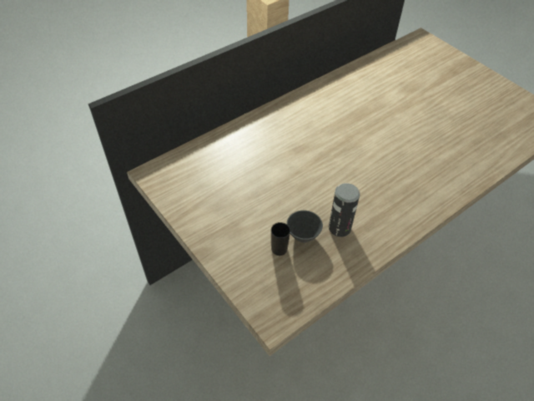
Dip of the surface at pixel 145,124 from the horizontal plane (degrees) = 90
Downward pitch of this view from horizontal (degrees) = 51
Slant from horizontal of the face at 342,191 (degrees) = 2
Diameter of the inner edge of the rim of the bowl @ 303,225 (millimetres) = 76
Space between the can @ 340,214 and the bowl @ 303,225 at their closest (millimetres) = 21
